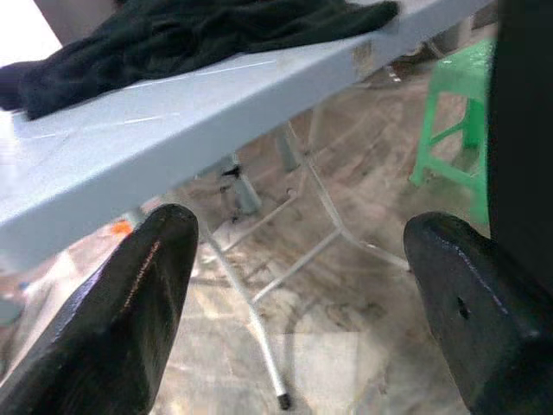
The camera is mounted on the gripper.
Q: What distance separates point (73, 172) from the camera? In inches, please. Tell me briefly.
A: From the viewpoint of this photo, point (73, 172) is 10.8 in away.
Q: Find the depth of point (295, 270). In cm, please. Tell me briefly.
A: The camera sees point (295, 270) at a depth of 107.6 cm.
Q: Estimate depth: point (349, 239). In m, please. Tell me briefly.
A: Point (349, 239) appears at a camera distance of 1.030 m.
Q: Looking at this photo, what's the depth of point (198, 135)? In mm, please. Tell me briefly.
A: Point (198, 135) lies at roughly 298 mm from the camera.
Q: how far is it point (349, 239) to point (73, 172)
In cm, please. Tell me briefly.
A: A string stretched from point (349, 239) to point (73, 172) would measure 85.1 cm.
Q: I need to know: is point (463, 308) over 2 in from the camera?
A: Yes.
